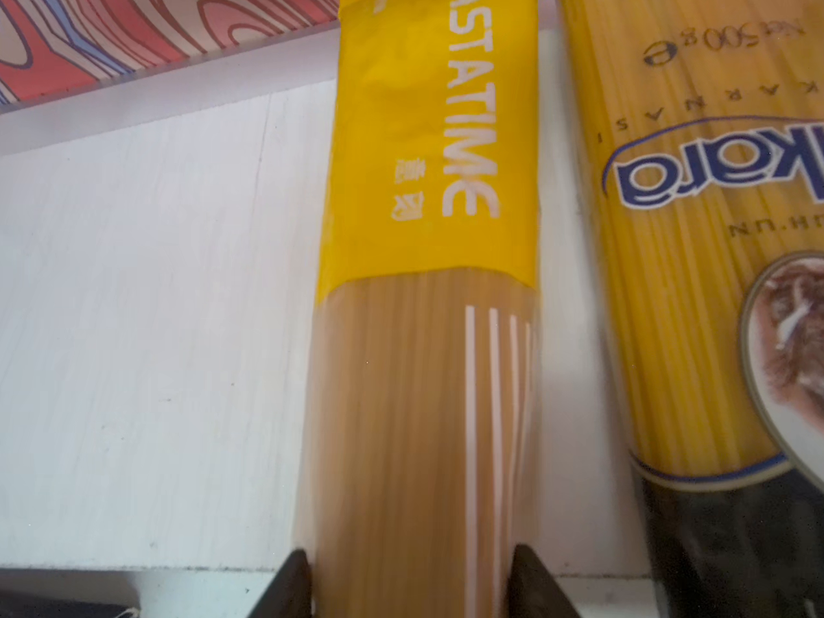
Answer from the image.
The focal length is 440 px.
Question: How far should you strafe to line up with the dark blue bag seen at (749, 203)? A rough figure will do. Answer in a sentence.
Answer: I'd say 9 cm right.

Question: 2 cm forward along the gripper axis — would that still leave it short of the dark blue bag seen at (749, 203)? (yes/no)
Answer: Yes.

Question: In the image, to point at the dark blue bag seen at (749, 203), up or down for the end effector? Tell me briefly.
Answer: Up, as the camera sees it.

